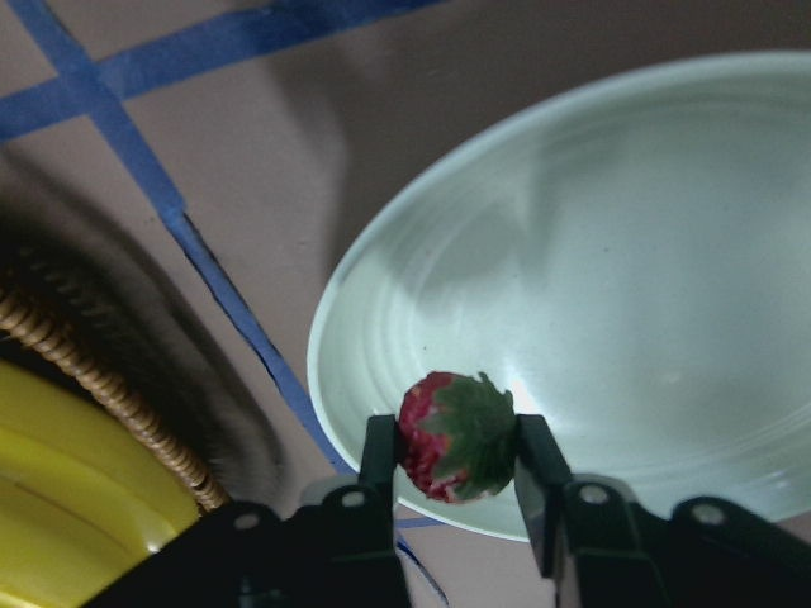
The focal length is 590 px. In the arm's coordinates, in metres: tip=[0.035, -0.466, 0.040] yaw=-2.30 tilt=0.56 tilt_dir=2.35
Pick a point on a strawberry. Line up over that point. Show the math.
Strawberry: pixel (458, 421)
Where the gripper would land: (458, 345)
Offset right in the image: about -0.001 m
Offset up in the image: about 0.023 m (measured parallel to the ground, though from here the point appears below the landing spot)
Image right, in the arm's axes = (cos(yaw), sin(yaw)) = (cos(-2.30), sin(-2.30)) = (-0.666, -0.746)
Image up, in the arm's axes = (-sin(yaw), cos(yaw)) = (0.746, -0.666)
Move = offset right * image right + offset up * image up = -0.001 * (-0.666, -0.746) + 0.023 * (0.746, -0.666) = (0.018, -0.015) m
Goal = tip + move = (0.035, -0.466) + (0.018, -0.015) = (0.053, -0.481) m
Length of the move = sqrt(0.018^2 + (-0.015)^2) = 0.023 m
Already lined up (within 0.02 m)? 0.023 >= 0.02, so no
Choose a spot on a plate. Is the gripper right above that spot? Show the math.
Plate: pixel (603, 256)
Where the gripper would land: (458, 345)
Offset right in the image: about 0.038 m
Offset up in the image: about 0.035 m
Image right, in the arm's axes = (cos(yaw), sin(yaw)) = (cos(-2.30), sin(-2.30)) = (-0.666, -0.746)
Image up, in the arm's axes = (-sin(yaw), cos(yaw)) = (0.746, -0.666)
Move = offset right * image right + offset up * image up = 0.038 * (-0.666, -0.746) + 0.035 * (0.746, -0.666) = (0.001, -0.052) m
Goal = tip + move = (0.035, -0.466) + (0.001, -0.052) = (0.036, -0.518) m
Length of the move = sqrt(0.001^2 + (-0.052)^2) = 0.052 m
Lined up (within 0.02 m)? 0.052 >= 0.02, so no
